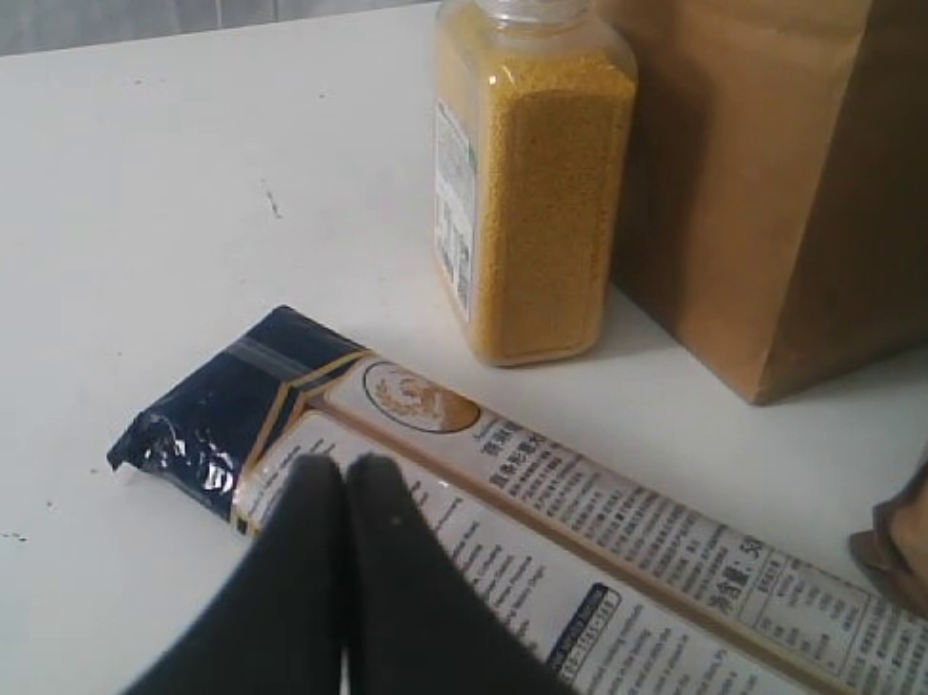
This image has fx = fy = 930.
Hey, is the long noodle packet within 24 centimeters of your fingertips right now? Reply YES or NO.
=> YES
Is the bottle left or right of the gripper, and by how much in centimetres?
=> Right: 6.4 centimeters
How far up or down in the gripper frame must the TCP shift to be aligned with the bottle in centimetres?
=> Up: 2.5 centimeters
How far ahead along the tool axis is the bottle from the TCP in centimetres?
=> About 20.4 centimeters
